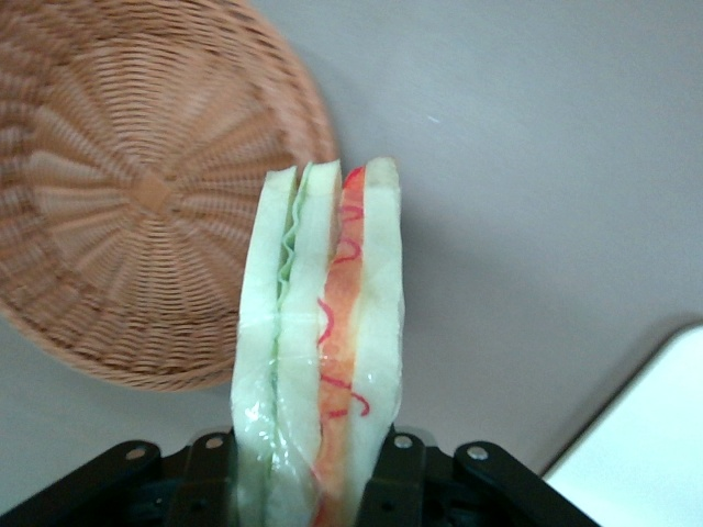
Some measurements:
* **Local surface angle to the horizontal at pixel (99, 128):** 2°
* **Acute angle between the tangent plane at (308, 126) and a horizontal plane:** 58°
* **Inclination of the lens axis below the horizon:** 73°
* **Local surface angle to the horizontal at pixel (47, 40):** 52°
